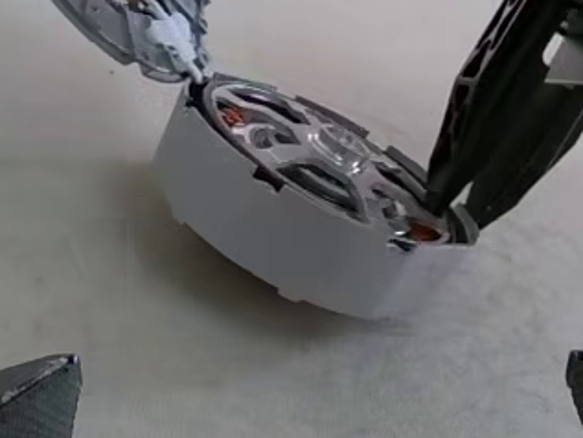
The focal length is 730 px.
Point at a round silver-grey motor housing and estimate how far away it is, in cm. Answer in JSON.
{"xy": [284, 183], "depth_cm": 17.8}
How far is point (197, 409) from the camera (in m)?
0.170
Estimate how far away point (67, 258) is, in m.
0.190
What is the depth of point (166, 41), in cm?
19.3
